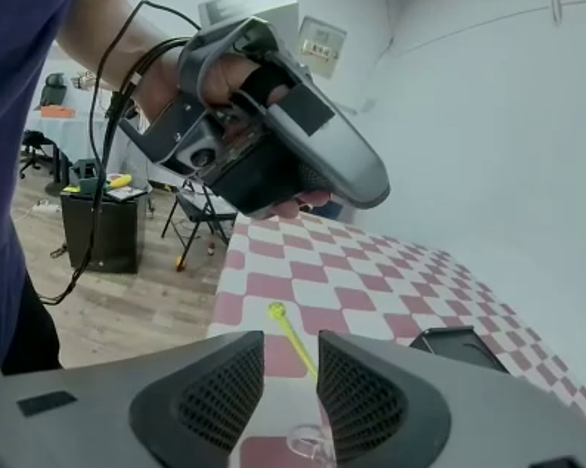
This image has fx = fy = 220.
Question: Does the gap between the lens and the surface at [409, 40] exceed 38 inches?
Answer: yes

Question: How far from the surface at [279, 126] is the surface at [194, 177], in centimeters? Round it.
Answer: 9 centimeters

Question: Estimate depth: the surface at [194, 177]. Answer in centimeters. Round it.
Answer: 17 centimeters

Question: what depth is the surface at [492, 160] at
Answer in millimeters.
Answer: 791 millimeters

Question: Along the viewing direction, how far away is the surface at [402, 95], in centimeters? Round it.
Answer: 151 centimeters

